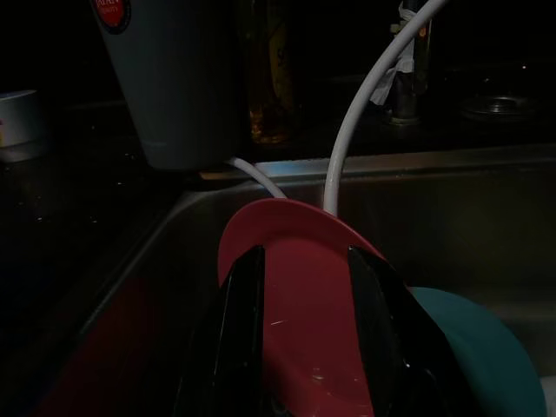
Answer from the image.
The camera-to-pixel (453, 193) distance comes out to 14.1 inches.
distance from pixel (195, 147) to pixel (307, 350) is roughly 8.5 inches
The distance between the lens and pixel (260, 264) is 3.8 inches.
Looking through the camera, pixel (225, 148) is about 14.6 inches away.
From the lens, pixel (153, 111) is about 13.2 inches away.
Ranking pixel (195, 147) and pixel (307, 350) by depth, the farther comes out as pixel (195, 147).
